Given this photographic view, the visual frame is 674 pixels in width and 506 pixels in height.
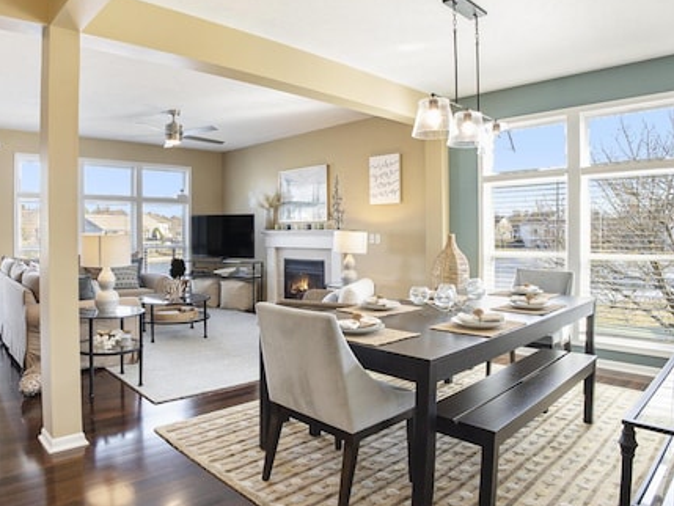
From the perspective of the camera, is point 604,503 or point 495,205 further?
point 495,205

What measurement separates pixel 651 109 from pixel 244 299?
5.45m

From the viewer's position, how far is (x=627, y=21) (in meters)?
3.67

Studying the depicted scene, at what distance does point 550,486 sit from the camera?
258 cm

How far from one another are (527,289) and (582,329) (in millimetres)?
1915

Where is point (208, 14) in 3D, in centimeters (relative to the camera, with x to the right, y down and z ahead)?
(-87, -160, 317)

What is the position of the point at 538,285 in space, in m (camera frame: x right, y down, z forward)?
(1.59, 0.25, 4.22)

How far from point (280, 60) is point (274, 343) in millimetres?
2410

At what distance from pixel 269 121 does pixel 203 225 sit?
2.64 metres

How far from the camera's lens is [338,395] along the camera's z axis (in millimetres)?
2090

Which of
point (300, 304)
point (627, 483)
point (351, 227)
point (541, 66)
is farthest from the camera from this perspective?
point (351, 227)

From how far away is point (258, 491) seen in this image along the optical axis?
2347 mm

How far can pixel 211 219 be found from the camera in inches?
327

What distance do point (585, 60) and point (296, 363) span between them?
12.7ft

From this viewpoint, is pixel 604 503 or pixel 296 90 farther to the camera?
pixel 296 90

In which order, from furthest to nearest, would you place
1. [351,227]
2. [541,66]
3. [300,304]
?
[351,227] → [541,66] → [300,304]

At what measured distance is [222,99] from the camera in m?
5.37

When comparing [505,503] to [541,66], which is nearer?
[505,503]

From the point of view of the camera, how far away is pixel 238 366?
14.4ft

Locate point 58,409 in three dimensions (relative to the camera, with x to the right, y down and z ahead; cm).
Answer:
(-159, 89, 264)

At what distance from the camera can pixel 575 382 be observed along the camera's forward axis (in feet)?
9.84

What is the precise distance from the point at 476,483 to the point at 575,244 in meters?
3.08

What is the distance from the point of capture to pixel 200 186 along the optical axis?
8746mm
